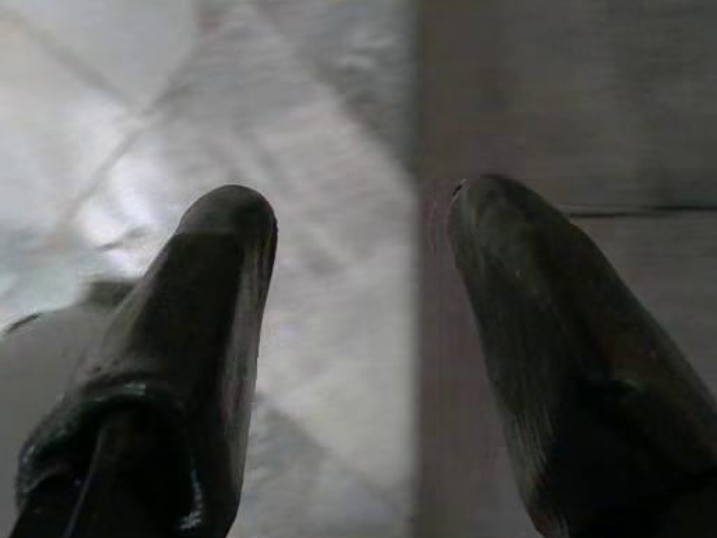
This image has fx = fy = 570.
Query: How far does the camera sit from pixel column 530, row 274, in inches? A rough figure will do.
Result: Roughly 3in from the viewpoint.
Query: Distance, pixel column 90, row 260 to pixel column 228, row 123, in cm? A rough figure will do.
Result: Roughly 21cm.
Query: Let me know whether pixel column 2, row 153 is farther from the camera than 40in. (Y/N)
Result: N
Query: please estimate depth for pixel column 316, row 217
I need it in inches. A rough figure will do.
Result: I'd say 25in.
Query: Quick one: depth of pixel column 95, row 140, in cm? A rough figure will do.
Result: Roughly 59cm from the viewpoint.
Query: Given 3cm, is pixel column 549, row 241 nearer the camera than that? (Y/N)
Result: N
